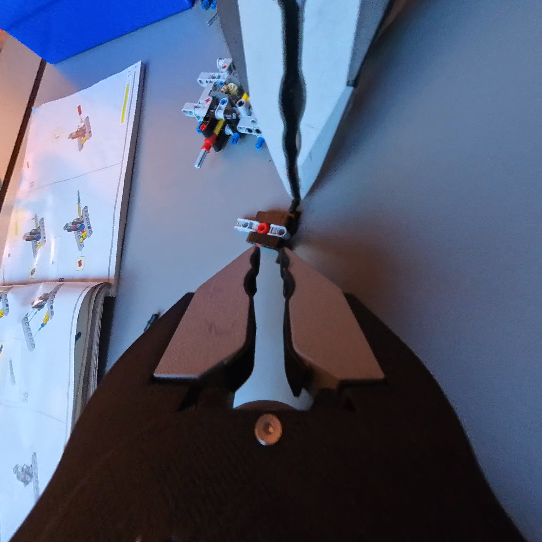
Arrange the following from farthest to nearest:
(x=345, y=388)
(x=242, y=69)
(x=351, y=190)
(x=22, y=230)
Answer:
1. (x=22, y=230)
2. (x=351, y=190)
3. (x=242, y=69)
4. (x=345, y=388)

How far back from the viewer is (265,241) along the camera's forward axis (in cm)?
16.0

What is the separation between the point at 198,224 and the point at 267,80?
0.375ft

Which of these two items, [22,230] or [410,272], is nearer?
[410,272]

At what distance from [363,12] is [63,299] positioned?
0.900ft

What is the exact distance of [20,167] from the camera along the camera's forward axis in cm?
32.0

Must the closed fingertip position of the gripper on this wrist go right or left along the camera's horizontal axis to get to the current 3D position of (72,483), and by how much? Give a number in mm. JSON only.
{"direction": "left", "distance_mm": 39}

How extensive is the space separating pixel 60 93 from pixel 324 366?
0.49m

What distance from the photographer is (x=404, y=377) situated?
0.209 ft

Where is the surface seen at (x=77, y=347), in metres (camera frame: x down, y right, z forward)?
(0.061, -0.156, 0.183)

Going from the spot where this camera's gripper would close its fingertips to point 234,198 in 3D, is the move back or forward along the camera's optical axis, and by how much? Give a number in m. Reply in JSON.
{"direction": "forward", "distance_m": 0.037}

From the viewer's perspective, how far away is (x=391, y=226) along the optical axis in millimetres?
145

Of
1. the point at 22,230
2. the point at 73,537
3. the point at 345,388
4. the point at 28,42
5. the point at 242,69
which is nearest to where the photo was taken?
the point at 73,537

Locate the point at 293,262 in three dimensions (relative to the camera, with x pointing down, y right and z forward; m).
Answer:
(-0.004, 0.011, 0.115)

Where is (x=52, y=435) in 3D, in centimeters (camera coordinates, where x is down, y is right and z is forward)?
(13.5, -17.9, 18.6)

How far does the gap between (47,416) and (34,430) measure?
2.3cm

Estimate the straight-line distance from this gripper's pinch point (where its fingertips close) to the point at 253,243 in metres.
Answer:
0.02

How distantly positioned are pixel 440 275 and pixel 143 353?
15.2 cm

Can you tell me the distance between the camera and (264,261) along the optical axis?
0.558 ft

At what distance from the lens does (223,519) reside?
39 mm

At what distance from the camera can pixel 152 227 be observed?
0.21m

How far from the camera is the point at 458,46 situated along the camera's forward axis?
6.01 inches

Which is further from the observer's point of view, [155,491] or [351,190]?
[351,190]

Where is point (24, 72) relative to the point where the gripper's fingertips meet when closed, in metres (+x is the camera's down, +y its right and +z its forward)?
(-0.314, -0.406, 0.224)

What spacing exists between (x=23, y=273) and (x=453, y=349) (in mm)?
406

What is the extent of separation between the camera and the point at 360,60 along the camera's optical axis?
0.10 meters

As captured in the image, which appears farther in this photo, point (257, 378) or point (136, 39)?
point (136, 39)
